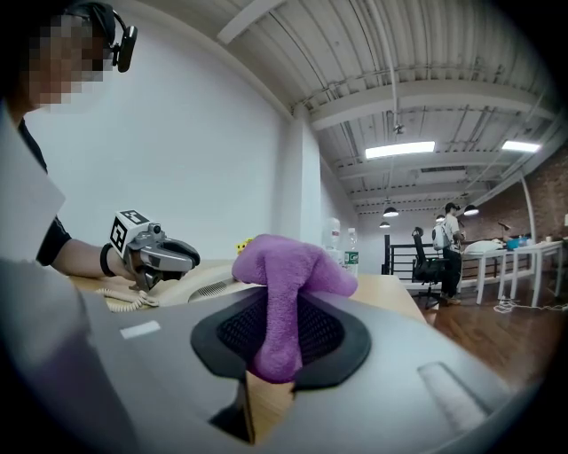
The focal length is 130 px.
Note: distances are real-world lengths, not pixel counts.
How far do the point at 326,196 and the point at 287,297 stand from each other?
2.849 m

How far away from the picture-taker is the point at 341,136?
2303 mm

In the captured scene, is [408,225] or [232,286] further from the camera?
[408,225]

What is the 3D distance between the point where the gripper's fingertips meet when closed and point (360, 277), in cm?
60.4

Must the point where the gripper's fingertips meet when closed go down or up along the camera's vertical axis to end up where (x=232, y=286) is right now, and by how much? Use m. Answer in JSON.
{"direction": "down", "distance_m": 0.065}

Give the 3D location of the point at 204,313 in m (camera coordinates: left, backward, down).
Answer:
(0.042, -0.056, 0.047)

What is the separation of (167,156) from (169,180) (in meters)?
0.160

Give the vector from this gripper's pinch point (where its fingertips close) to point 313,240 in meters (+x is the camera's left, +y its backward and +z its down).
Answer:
(-0.336, -1.398, 0.143)

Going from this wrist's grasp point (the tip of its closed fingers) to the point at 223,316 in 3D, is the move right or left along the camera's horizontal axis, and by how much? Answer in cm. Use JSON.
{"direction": "left", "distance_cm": 2.5}

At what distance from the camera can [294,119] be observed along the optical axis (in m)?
1.653

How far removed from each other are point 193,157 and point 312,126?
1843mm

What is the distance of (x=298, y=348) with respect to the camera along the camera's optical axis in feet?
0.276

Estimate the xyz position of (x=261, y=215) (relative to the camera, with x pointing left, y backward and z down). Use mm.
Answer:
(221, -1229, -82)

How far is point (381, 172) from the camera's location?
9.196 feet

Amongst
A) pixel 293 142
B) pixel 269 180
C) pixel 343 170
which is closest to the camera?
pixel 269 180

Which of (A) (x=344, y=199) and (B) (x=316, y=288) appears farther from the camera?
(A) (x=344, y=199)

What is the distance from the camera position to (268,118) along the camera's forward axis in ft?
4.531

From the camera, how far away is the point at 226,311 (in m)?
0.062

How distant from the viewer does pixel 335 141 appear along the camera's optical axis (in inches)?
95.98

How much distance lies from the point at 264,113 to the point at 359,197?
13.837ft

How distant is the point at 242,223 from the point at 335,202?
274.3 cm

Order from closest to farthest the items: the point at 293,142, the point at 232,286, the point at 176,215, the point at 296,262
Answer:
1. the point at 296,262
2. the point at 232,286
3. the point at 176,215
4. the point at 293,142

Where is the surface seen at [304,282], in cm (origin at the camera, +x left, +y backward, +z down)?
(-1.5, -9.3, 4.3)

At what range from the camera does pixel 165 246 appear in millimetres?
227

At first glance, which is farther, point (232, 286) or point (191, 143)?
point (191, 143)

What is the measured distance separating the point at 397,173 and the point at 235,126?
13.410 ft

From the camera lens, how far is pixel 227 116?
951 mm
